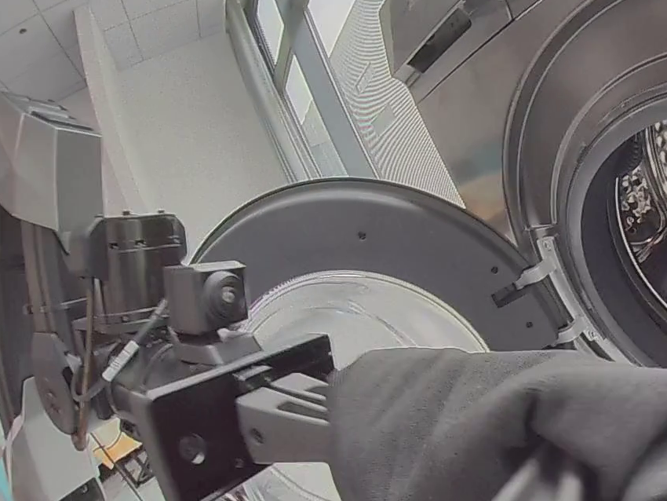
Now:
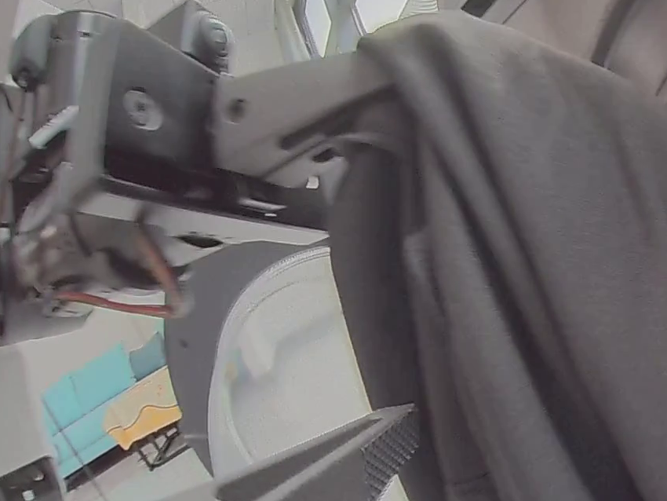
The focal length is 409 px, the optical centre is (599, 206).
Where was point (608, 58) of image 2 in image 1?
[524, 121]
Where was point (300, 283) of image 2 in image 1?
[292, 307]
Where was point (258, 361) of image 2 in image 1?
hidden
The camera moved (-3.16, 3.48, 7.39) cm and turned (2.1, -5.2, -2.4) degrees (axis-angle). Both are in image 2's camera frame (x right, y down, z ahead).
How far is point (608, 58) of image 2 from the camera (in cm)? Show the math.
In image 1: (524, 121)
Lens distortion: small
With the camera's turn undone = (524, 121) rotated by (-2.1, 5.2, 2.4) degrees = (565, 135)
Disparity in y = 135 − 58 = 77 px
Pixels from centre = 135 − 206 = -71 px
Depth = (focal length × move down − pixels from centre × move ahead) / disparity = (409 × 3.48 − (-71) × 7.39) / 77 = (1423.32 − (-524.69)) / 77 = 1948.01 / 77 = 25.3 cm
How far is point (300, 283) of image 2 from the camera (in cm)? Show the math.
In image 1: (292, 307)
Lens distortion: too large to triangulate
Depth by eye ≈ 26.3 cm
